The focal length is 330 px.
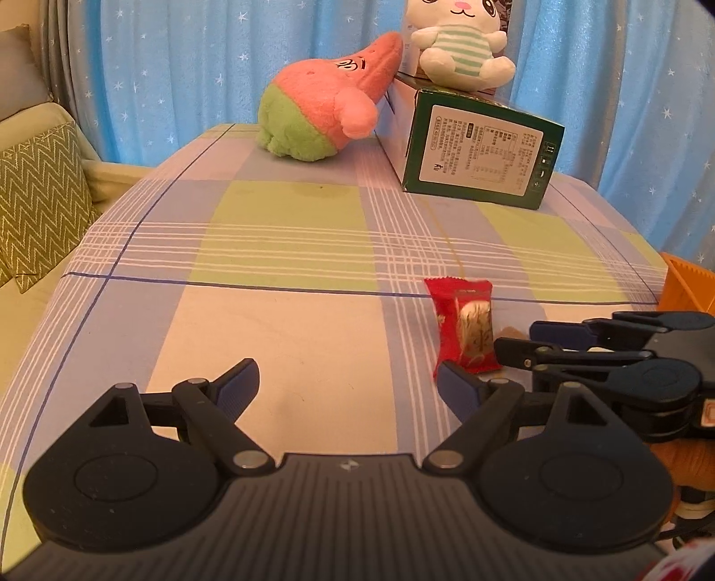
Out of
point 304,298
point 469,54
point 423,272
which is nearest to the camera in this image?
point 304,298

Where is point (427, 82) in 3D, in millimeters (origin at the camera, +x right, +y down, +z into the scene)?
(99, -247, 352)

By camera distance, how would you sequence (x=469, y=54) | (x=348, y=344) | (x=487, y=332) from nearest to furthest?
(x=487, y=332), (x=348, y=344), (x=469, y=54)

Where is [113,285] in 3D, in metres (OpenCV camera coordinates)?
(-0.192, 0.003, 0.225)

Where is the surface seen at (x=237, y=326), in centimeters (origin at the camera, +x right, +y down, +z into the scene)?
(-7.4, 2.9, 21.4)

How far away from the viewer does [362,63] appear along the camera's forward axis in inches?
15.99

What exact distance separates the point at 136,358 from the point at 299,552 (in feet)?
0.640

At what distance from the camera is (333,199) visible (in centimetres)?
35.2

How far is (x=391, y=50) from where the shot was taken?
394 mm

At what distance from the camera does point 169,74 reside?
731mm

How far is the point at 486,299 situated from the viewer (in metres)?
0.200

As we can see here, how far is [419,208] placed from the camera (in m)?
0.359

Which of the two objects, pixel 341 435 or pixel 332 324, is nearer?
pixel 341 435

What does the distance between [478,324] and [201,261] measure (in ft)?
0.706

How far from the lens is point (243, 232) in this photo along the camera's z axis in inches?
11.48

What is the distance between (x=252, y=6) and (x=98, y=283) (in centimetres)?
70.7

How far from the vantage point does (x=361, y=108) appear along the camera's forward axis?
359 mm

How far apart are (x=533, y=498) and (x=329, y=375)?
159 millimetres

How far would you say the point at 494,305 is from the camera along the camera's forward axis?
0.256 meters

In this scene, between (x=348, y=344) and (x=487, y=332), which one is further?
(x=348, y=344)

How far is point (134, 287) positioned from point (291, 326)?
134mm

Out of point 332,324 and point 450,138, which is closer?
point 332,324

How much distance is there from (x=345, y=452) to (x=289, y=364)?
6.4 cm
